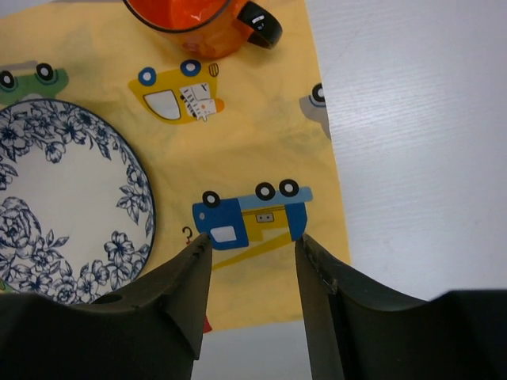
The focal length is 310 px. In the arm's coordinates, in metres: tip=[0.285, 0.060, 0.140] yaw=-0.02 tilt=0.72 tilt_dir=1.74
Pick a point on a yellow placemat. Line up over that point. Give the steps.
Yellow placemat: pixel (256, 128)
Going straight down, the gripper lands at: (280, 195)
Gap right in the image ≈ -0.022 m
Gap up in the image ≈ 0.063 m
Image right, in the arm's axes = (cos(yaw), sin(yaw)) = (cos(-0.02), sin(-0.02)) = (1.000, -0.020)
Image up, in the arm's axes = (-sin(yaw), cos(yaw)) = (0.020, 1.000)
Move = gap right · image right + gap up · image up = -0.022 · (1.000, -0.020) + 0.063 · (0.020, 1.000) = (-0.021, 0.063) m
Goal = tip + move = (0.285, 0.060) + (-0.021, 0.063) = (0.264, 0.123) m
Length of the move = √((-0.021)² + 0.063²) = 0.066 m
Lined up already (within 0.02 m)? 0.066 ≥ 0.02, so no
